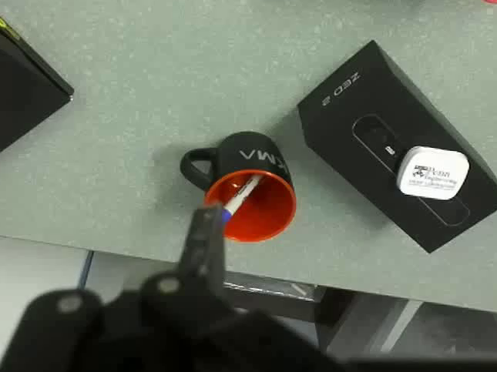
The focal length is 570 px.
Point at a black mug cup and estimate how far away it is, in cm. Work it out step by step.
Position in the image: (246, 155)
Endpoints: (223, 140), (261, 240)
Size in pixels = √((261 - 223)² + (240 - 140)²) = 107 px
Actual size ≈ 10.8 cm
Depth = focal length × actual size / size in pixels = 570 × 10.8 / 107 = 57.5 cm
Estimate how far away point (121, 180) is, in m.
0.623
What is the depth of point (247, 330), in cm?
9.4
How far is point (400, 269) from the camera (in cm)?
71.1
